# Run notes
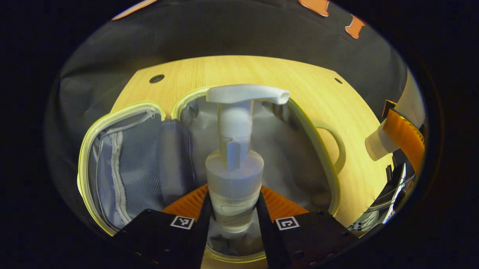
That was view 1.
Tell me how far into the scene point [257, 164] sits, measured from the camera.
9.2 centimeters
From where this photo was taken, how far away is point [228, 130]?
7.8 centimeters
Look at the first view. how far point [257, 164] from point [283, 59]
59.8 centimeters
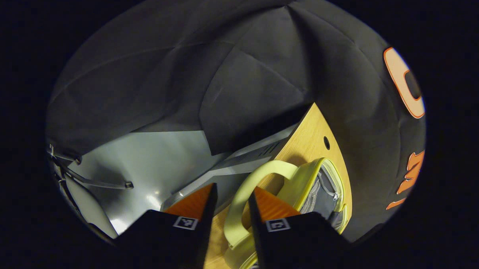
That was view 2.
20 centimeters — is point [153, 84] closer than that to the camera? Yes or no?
No
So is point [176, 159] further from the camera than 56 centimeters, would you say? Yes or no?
Yes
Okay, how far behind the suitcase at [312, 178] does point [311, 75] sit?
28.6 centimeters
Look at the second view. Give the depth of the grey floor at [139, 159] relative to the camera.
63.1 centimeters
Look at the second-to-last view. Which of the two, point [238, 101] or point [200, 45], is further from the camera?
Point [200, 45]
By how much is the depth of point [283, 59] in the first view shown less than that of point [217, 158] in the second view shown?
45.3 centimeters
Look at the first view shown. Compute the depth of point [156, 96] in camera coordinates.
25.8 centimeters
